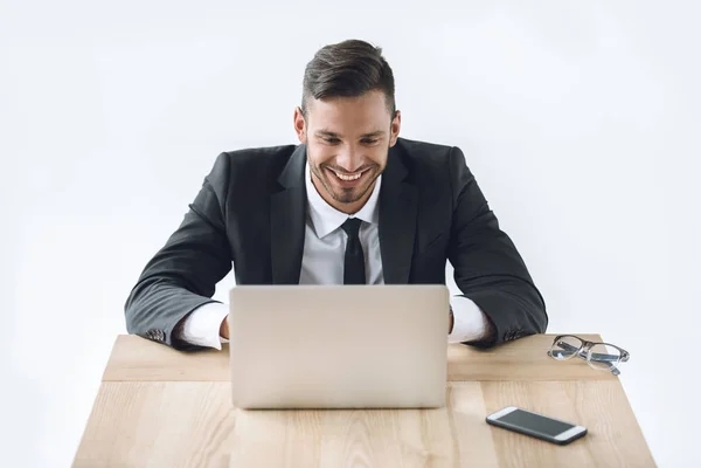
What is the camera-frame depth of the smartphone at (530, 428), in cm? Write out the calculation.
Edges: (493, 412), (580, 437)
Actual span parallel to the image plane ≈ 16.8 cm
Span in pixels = √((580 − 493)² + (437 − 412)²) = 91 px
Focal length ≈ 1090 px
Depth = focal length × actual span / span in pixels = 1090 × 16.8 / 91 = 201.2 cm
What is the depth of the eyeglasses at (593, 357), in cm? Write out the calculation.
Edges: (552, 341), (628, 361)
Actual span parallel to the image plane ≈ 16.8 cm
Span in pixels = √((628 − 552)² + (361 − 341)²) = 79 px
Depth = focal length × actual span / span in pixels = 1090 × 16.8 / 79 = 231.8 cm
